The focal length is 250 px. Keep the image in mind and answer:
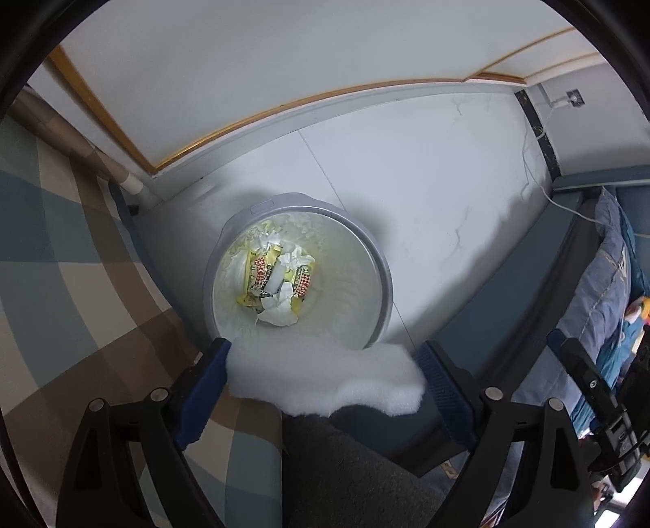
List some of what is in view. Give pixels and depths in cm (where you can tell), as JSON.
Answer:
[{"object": "white cabinet", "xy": [203, 81], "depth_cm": 18.7}, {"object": "trash bin", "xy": [382, 292], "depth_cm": 28.0}, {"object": "pale marbled floor", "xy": [427, 182], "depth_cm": 58.0}, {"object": "checked rug", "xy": [61, 243]}, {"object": "white cable", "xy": [549, 198]}]

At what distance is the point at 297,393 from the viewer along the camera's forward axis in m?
0.091

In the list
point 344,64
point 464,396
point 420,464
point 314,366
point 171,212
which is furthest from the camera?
point 171,212

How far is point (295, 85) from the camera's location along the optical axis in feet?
0.980

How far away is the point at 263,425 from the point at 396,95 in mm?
704

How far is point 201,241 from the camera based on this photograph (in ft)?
1.421

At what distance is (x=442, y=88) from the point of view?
0.542 metres

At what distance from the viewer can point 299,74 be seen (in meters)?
0.271

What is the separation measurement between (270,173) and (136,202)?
0.263 m

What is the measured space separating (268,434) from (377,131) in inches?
24.40

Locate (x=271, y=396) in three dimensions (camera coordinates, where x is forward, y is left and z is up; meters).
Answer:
(0.091, 0.022, -0.054)

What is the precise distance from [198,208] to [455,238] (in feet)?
2.030

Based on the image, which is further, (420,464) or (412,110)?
(412,110)

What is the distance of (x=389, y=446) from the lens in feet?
1.035

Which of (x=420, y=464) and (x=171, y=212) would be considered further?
(x=171, y=212)

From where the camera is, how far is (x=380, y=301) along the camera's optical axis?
0.922ft

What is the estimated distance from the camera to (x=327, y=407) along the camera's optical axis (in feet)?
0.296

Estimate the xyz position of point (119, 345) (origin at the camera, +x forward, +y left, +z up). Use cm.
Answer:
(11.9, 13.7, -5.2)
